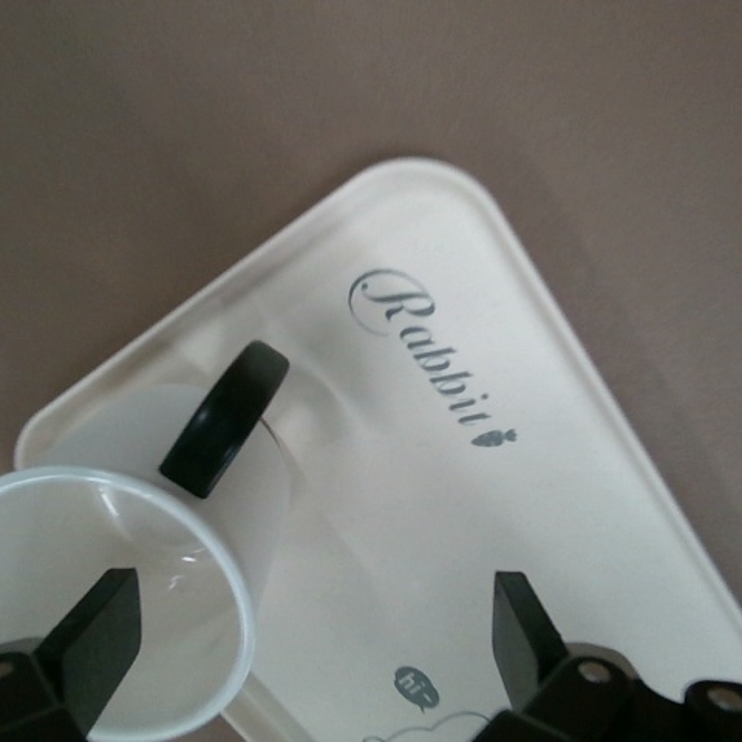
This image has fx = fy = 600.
(1) Need the vertical delta between the gripper's pointing axis and the black handle at (x=220, y=425) in gripper coordinates.
Solution: Looks like 49 mm up.
(2) How much approach distance remains between the fingertips and the cup at (x=31, y=540)?
Solution: 35 mm.
(3) wrist camera vertical offset from the gripper's centerline to the cup at (x=31, y=540)
Solution: Target offset 5 mm up.
(4) Need depth of the black handle at (x=220, y=425) from the camera.
Solution: It's about 164 mm away.
(5) Side of the cup at (x=31, y=540) with respect to the end effector: left or right?
Solution: Looks like left.
(6) Figure out whether the black handle at (x=220, y=425) lies left or right of the hand.
Solution: For the black handle at (x=220, y=425), it's left.
